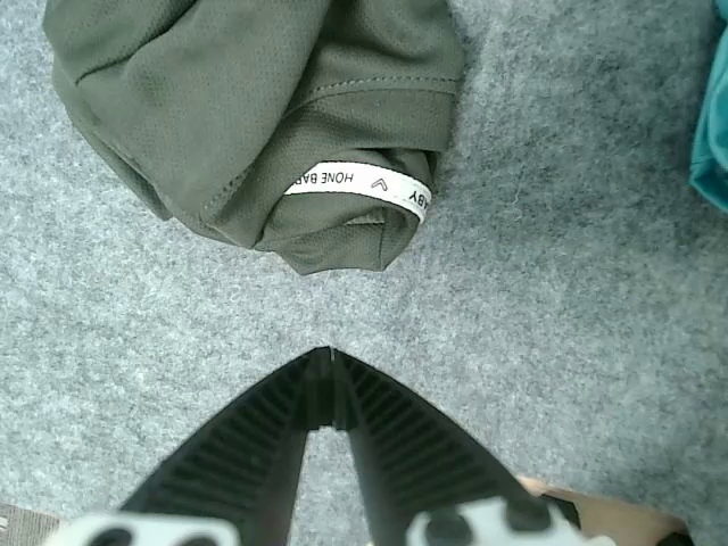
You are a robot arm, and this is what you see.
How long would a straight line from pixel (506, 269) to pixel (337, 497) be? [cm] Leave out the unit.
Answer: 12.0
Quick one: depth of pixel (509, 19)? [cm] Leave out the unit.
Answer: 16.9
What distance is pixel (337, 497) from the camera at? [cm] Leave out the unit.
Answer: 22.0
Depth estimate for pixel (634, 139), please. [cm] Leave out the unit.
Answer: 17.4
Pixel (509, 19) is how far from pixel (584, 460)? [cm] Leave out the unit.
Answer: 16.2
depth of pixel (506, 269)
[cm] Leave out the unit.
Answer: 18.8
